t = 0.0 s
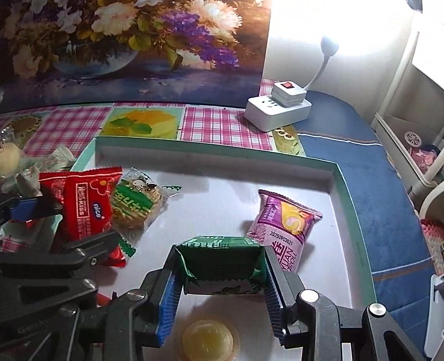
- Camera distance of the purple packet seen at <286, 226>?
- 179 mm
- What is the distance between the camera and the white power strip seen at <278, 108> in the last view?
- 324 mm
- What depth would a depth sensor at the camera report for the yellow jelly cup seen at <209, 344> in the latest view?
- 118 mm
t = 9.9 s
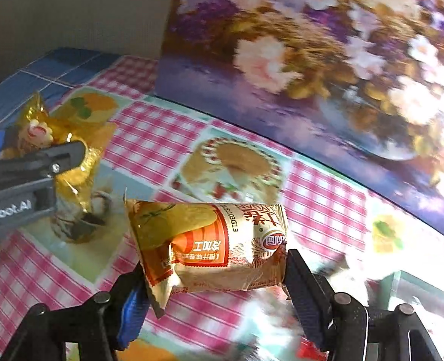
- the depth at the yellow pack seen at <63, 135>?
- 134 mm
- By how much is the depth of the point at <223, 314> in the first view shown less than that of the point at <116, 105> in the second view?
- 153 mm
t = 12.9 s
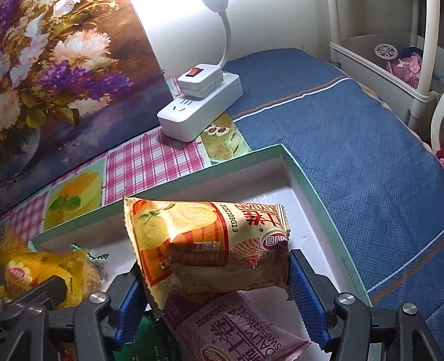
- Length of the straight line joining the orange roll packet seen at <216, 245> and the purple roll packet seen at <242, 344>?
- 57 mm
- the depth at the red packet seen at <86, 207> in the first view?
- 152 mm
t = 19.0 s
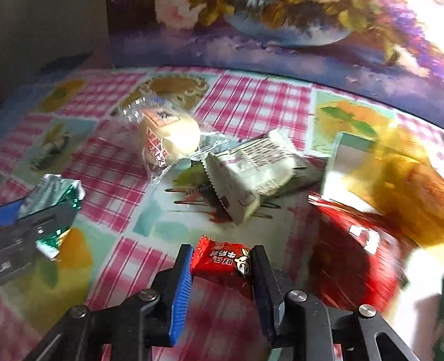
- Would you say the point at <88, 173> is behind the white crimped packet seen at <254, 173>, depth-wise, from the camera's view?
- yes
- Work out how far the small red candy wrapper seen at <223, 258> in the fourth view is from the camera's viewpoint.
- 115 mm
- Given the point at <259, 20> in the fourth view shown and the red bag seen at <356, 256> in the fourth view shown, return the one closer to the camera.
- the red bag seen at <356, 256> in the fourth view shown
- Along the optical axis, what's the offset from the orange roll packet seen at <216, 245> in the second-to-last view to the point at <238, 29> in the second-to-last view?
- 256 mm
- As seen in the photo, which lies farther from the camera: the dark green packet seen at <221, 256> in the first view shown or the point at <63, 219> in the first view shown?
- the point at <63, 219> in the first view shown
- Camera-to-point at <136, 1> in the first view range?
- 261 mm
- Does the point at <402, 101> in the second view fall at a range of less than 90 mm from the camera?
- no
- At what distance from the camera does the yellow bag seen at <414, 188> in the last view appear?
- 104 mm
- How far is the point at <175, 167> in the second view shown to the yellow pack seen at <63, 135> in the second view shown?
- 141 mm
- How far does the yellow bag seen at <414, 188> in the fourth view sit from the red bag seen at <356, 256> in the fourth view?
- 56 mm
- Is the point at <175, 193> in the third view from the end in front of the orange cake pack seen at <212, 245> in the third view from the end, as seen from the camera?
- no
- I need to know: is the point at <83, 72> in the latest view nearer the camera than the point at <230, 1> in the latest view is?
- no
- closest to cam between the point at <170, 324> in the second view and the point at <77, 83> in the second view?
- the point at <170, 324> in the second view
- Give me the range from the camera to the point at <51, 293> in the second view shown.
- 152 mm
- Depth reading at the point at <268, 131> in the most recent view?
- 228 mm
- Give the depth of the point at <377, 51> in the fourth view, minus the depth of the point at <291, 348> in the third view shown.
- 119 mm
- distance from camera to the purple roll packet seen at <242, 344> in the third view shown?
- 98 mm
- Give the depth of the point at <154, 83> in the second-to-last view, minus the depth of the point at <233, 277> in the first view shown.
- 171 mm
